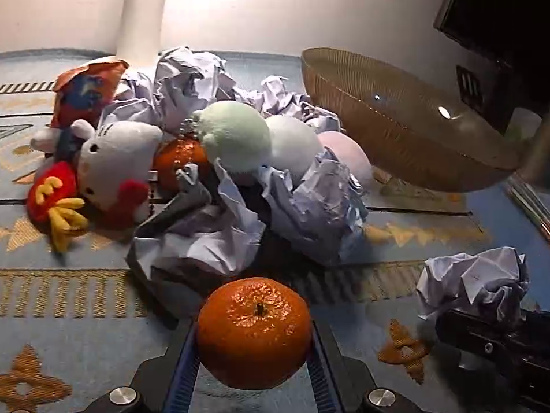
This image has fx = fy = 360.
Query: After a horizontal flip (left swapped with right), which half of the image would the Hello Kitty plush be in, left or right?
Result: Right
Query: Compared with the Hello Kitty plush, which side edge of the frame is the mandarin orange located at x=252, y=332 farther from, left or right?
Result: Left
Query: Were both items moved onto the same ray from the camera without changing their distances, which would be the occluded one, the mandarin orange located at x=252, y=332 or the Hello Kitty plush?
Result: The Hello Kitty plush
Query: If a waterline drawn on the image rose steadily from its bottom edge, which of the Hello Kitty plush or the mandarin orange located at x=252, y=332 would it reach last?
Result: The Hello Kitty plush
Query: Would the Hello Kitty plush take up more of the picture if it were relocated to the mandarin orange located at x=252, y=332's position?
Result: Yes
